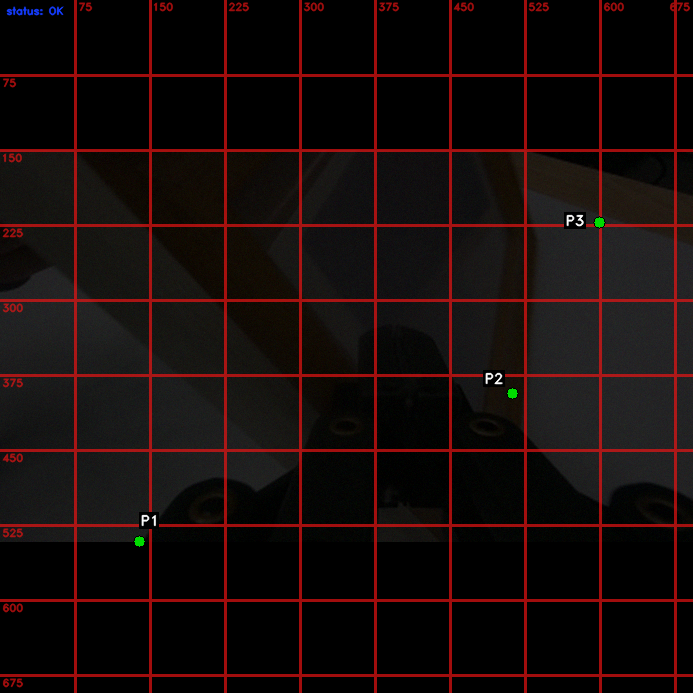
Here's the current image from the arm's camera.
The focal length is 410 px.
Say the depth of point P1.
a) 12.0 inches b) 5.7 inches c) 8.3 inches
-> c
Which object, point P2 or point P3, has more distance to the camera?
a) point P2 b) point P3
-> b
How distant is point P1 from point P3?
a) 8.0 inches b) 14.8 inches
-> b
